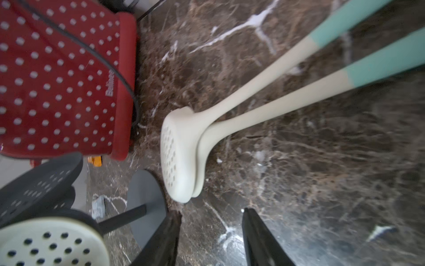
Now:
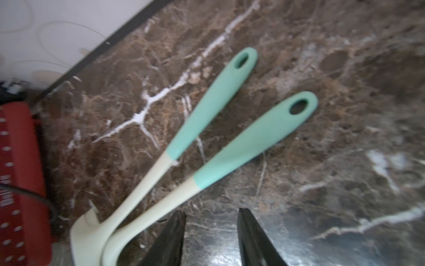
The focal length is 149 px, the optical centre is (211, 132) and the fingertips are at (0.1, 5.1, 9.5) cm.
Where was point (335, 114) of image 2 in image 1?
out of view
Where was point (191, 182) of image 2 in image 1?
[340, 75]
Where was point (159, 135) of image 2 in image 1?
[281, 37]
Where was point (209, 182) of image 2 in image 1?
[370, 78]
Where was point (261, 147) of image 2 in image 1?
out of view
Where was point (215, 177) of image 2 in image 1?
[382, 71]
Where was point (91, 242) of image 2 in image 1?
[190, 125]
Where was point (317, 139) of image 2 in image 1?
out of view
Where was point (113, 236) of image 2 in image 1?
[211, 126]
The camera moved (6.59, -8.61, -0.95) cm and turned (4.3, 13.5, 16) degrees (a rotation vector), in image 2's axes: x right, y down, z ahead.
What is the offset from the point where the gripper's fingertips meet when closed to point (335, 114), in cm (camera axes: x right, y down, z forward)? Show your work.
Match in image 1: out of view, so can't triangulate
Depth ≈ 10.3 cm
Right of the camera = (x − centre x) × depth / focal length = (335 − 211) × 10.3 / 149 = 8.6 cm
Down from the camera = (y − centre y) × depth / focal length = (114 − 132) × 10.3 / 149 = -1.2 cm
From the fingertips = (right, down, depth) − fingertips = (8.6, -1.2, 10.3) − (0.1, 5.1, 9.5) = (8.5, -6.3, 0.8) cm
Would the fingertips close on that exact spot? no
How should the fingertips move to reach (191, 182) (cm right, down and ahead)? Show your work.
Match in image 1: (340, 75)
Lens distortion: small
Corrected for the turn = (340, 75) rotated by (-4.3, -13.5, -16) degrees = (271, 71)
Shift in y = 71 − 182 = -111 px
Pixels from centre = 71 − 132 = -61 px
Depth = (focal length × move down − pixels from centre × move ahead) / shift = (149 × (-8.61) − (-61) × (-0.95)) / (-111) = (-1282.89 − 57.95) / (-111) = -1340.84 / (-111) = 12.1 cm
Right of the camera ≈ -1.7 cm
Down from the camera ≈ 3.8 cm
From the fingertips = (right, down, depth) − fingertips = (-1.7, 3.8, 12.1) − (0.1, 5.1, 9.5) = (-1.8, -1.3, 2.6) cm
Would the fingertips close on that exact spot? no
